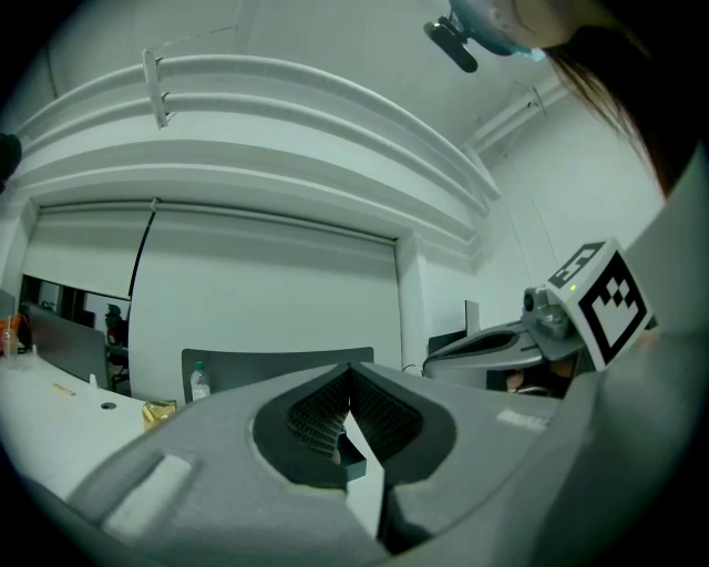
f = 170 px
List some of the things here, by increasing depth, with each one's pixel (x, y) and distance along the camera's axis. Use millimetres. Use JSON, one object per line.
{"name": "dark gray desk divider", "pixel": [226, 370], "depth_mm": 488}
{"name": "white roller blind", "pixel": [204, 281], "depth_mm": 732}

